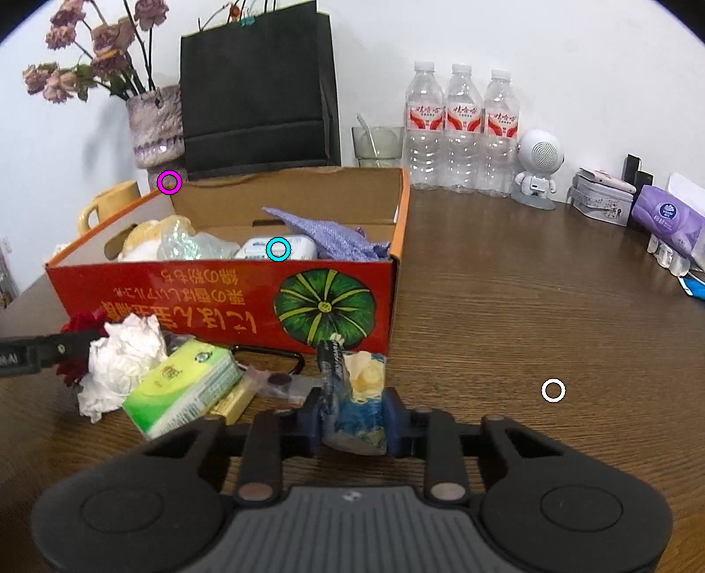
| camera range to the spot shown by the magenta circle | 51.2 centimetres. |
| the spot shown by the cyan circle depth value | 23.7 centimetres. |
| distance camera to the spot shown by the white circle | 17.6 centimetres. |
